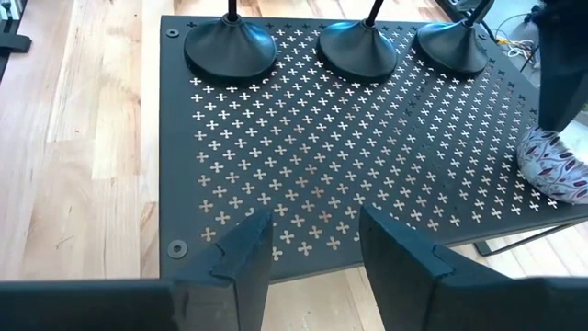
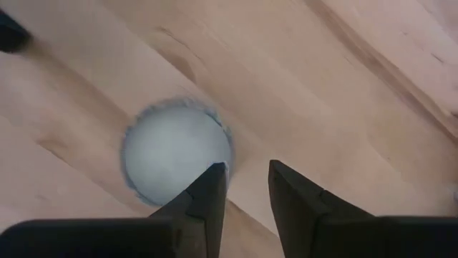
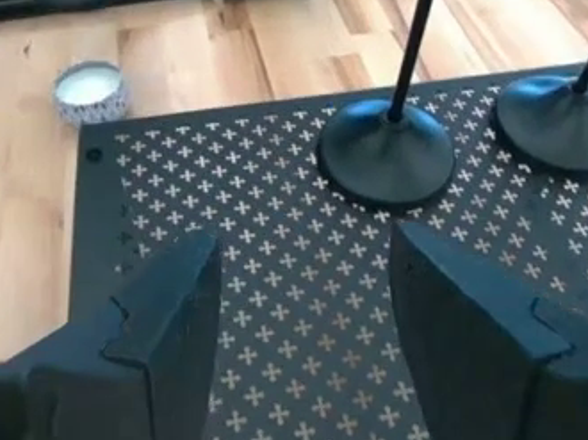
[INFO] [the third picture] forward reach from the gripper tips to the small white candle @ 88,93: 38 centimeters
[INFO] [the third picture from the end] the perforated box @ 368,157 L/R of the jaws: Right
